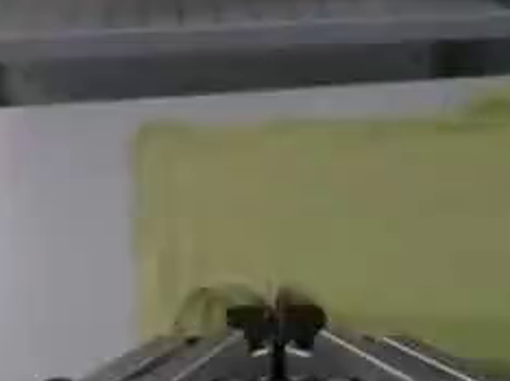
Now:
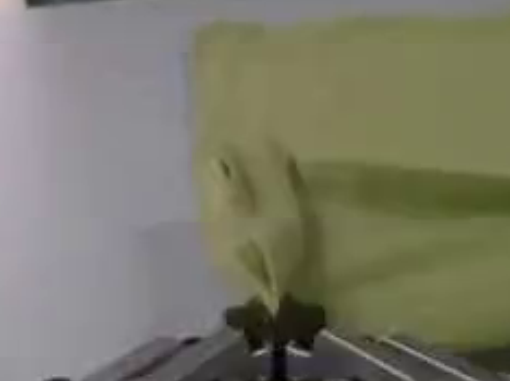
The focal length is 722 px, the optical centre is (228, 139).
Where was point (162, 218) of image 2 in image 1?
[84, 334]
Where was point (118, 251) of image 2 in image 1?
[42, 365]
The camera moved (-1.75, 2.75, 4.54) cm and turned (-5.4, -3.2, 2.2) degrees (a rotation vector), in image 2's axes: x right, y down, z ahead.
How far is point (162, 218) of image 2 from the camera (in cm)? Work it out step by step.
Match in image 1: (84, 334)
Lens distortion: small
Without the rotation = (84, 334) rotated by (5.4, 3.2, -2.2) degrees = (134, 266)
Disparity in y = 266 - 218 = 48 px
Pixels from centre = 266 - 139 = 127 px
Depth = (focal length * move down - pixels from centre * move ahead) / disparity = (722 * 2.75 - 127 * 4.54) / 48 = (1985.5 - 576.58) / 48 = 1408.92 / 48 = 29.4 cm
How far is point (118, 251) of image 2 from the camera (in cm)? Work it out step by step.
Match in image 1: (42, 365)
Lens distortion: small
Without the rotation = (42, 365) rotated by (5.4, 3.2, -2.2) degrees = (96, 296)
Disparity in y = 296 - 251 = 45 px
Pixels from centre = 296 - 139 = 157 px
Depth = (focal length * move down - pixels from centre * move ahead) / disparity = (722 * 2.75 - 157 * 4.54) / 45 = (1985.5 - 712.78) / 45 = 1272.72 / 45 = 28.3 cm
